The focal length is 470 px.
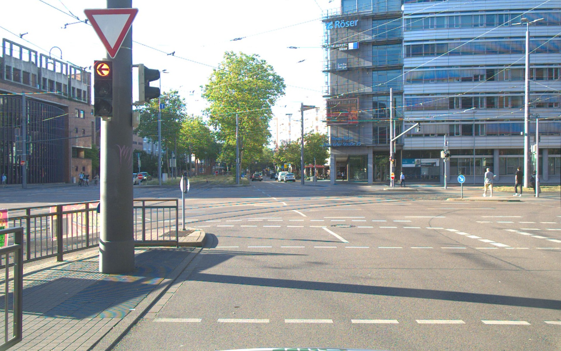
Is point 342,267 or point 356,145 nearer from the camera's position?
point 342,267

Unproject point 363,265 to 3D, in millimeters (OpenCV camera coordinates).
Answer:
(1347, 1526, 8154)

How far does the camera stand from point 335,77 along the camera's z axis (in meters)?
64.8

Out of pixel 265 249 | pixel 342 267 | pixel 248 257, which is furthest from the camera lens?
pixel 265 249

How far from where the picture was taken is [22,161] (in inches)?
2326

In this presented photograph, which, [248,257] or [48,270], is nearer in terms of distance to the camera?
[48,270]

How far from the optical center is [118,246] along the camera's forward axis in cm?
729

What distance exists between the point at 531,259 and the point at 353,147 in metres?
55.4

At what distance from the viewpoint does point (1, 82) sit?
67.9 meters

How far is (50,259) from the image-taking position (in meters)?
8.94

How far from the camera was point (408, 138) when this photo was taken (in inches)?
2379

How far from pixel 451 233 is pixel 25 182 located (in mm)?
59770

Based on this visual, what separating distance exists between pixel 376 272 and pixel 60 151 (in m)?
79.2

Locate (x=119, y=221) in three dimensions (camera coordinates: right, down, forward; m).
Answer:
(-2.57, 0.72, 7.31)

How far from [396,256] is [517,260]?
218cm

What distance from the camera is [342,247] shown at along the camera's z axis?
9.96 metres

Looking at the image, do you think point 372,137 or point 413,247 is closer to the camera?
point 413,247

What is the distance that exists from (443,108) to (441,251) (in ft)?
177

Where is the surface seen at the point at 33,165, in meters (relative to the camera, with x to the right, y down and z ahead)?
(-36.68, -0.99, 68.85)

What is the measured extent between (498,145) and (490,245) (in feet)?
176

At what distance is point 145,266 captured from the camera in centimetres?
780

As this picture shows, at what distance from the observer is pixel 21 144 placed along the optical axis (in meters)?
59.7

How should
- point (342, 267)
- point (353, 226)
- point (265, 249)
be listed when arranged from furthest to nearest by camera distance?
point (353, 226), point (265, 249), point (342, 267)
